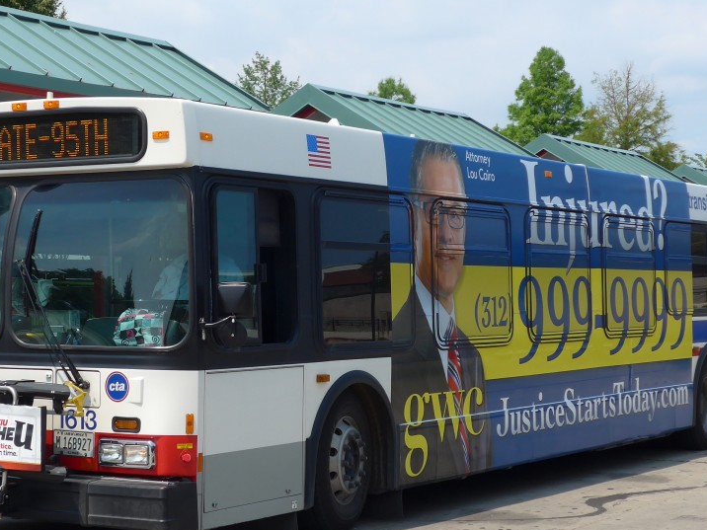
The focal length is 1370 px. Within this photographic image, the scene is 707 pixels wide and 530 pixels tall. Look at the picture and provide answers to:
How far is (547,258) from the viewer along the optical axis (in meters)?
12.6

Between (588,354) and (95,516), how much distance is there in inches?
249

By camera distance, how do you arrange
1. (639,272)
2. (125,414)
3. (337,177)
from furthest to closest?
(639,272)
(337,177)
(125,414)

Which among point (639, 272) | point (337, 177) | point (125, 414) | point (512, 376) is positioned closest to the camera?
point (125, 414)

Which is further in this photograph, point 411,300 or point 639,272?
point 639,272

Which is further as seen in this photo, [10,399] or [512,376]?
[512,376]

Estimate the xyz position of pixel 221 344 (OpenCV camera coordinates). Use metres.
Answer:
(-0.81, 0.49, 8.41)

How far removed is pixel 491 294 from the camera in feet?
38.1

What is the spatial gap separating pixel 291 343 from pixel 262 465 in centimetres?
84

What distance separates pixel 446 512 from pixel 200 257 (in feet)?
12.8

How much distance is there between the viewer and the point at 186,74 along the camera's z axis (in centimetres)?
1856

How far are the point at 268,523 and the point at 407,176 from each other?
2863 mm

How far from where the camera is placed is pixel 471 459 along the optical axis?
36.9ft

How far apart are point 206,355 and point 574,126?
58.4 metres

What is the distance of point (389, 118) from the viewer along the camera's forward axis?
23825 millimetres

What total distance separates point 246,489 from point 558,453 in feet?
15.3

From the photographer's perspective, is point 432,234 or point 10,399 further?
point 432,234

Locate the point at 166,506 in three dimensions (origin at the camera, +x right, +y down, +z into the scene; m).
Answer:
(-1.10, 1.42, 7.99)

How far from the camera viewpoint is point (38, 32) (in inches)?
676

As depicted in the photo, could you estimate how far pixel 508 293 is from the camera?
467 inches

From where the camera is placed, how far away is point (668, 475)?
1359 centimetres

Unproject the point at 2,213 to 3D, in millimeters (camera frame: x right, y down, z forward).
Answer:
(-2273, -334, 8779)

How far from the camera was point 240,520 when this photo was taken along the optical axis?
28.2 ft
